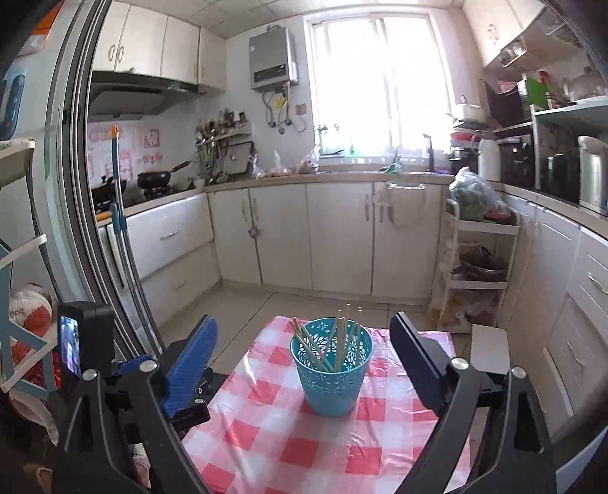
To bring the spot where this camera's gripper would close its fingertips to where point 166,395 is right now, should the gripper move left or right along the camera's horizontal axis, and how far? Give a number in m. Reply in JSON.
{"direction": "left", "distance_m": 0.056}

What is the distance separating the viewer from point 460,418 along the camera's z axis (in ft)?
0.157

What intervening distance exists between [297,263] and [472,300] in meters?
1.071

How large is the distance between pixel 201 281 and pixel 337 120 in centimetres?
159.9

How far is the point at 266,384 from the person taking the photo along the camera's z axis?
0.436m

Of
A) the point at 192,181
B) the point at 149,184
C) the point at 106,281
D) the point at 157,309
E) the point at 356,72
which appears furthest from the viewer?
the point at 192,181

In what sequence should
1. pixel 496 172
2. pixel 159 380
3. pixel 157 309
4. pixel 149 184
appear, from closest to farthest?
pixel 159 380 → pixel 496 172 → pixel 157 309 → pixel 149 184

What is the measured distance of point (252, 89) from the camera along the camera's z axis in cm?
162.5

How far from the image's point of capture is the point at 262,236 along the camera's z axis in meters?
1.488

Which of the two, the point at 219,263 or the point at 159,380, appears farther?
the point at 219,263

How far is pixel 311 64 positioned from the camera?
1434mm

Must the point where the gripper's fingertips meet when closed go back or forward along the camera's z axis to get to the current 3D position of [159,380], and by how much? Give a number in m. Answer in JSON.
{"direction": "back", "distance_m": 0.056}

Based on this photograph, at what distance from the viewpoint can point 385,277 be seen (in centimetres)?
131.0

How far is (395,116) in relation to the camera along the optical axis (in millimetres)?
1464

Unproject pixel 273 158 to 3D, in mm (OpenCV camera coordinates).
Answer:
(-230, -730, 1658)

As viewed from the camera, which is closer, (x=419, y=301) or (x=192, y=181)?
(x=419, y=301)

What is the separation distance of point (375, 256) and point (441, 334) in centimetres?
80.8

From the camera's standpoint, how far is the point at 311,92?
1.524 metres

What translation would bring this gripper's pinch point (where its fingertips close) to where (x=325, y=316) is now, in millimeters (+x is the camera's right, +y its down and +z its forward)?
(127, 323, 1202)

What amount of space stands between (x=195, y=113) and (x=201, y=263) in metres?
1.507

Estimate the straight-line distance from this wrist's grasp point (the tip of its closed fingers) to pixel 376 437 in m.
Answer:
0.343

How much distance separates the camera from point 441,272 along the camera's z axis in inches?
39.98

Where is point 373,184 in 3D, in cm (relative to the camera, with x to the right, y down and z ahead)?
(36.5, -36.5, 114.9)

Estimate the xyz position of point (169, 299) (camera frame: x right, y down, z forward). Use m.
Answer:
(-0.840, 0.280, 1.270)

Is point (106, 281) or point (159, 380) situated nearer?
point (159, 380)

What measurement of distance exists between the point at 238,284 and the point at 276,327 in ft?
3.927

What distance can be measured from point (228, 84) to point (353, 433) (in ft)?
8.016
